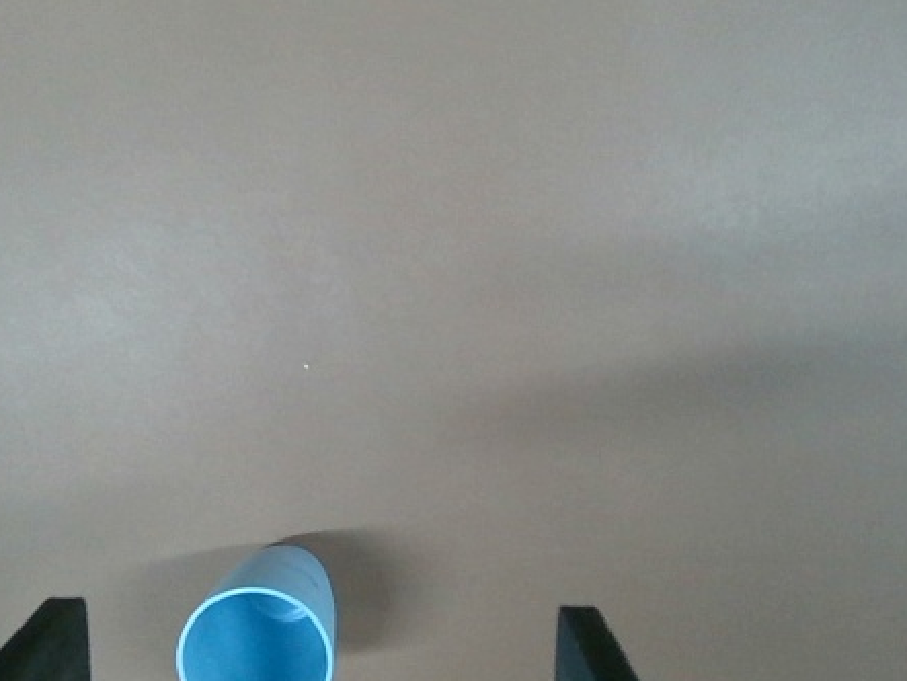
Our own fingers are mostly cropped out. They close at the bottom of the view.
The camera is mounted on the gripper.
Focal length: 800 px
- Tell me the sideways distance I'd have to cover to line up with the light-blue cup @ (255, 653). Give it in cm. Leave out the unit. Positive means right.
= -6.1
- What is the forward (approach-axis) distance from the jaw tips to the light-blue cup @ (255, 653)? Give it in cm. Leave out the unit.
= 29.6
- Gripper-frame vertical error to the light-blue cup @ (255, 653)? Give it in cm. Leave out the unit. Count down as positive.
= +14.5
